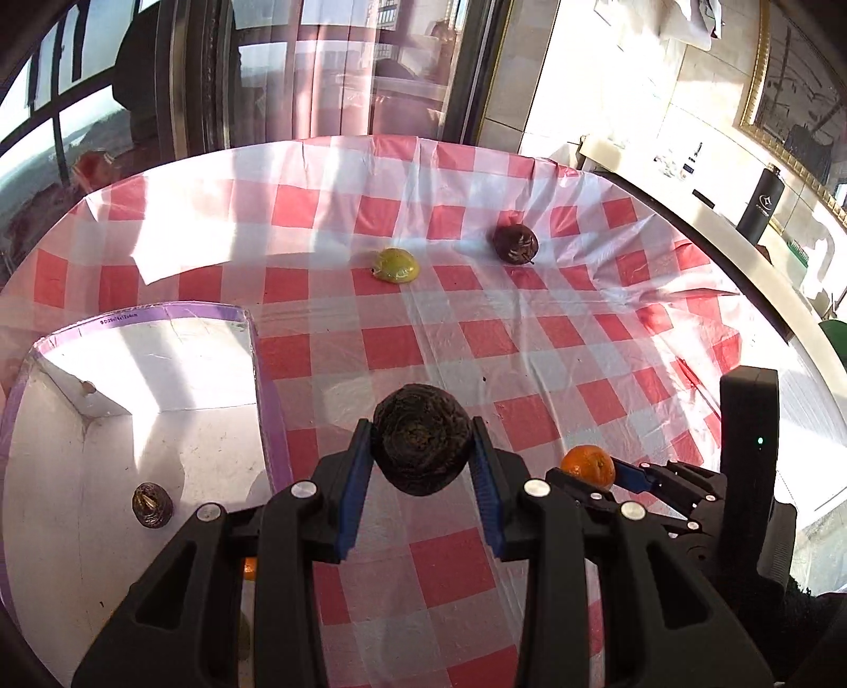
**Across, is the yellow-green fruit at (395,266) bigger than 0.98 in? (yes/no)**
Yes.

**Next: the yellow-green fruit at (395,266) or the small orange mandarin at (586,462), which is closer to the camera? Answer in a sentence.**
The small orange mandarin is closer.

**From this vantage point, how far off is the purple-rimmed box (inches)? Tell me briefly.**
8.8 in or so.

